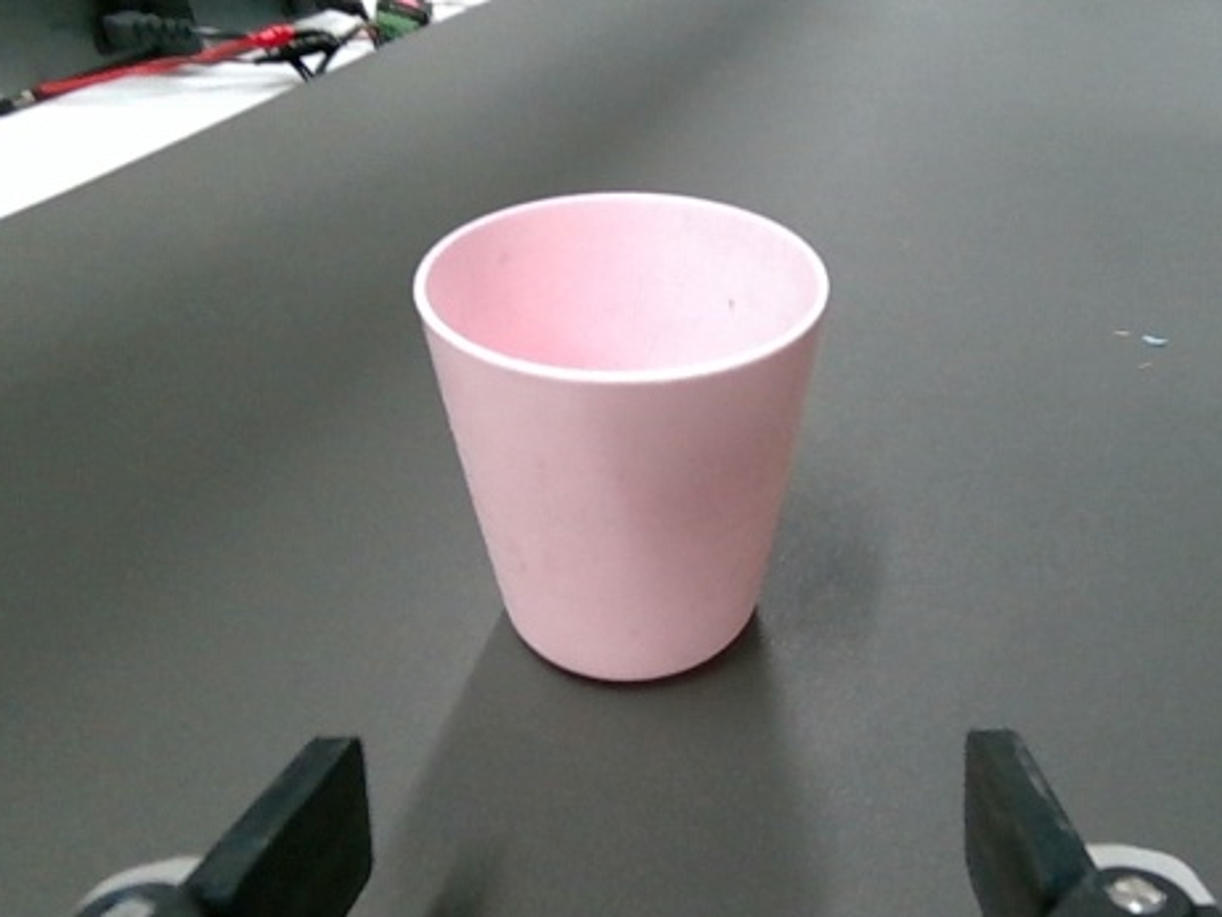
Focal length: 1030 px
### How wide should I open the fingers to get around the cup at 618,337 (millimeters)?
A gripper closing on the cup at 618,337 needs an opening of about 65 millimeters.

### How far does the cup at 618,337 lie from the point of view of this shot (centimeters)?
From where the picture was taken, the cup at 618,337 is about 23.1 centimeters away.

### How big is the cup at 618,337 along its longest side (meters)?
Measured along its longest side, the cup at 618,337 is about 0.099 meters.

